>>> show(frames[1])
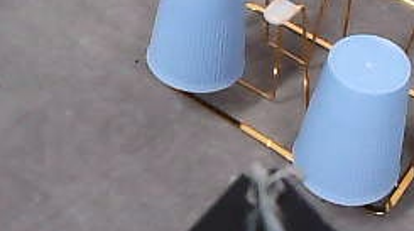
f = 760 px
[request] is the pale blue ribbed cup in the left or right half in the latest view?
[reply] right
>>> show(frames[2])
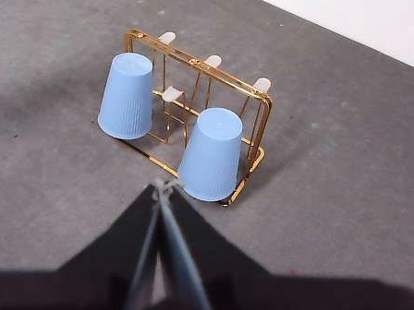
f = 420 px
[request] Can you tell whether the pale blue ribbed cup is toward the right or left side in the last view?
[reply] left
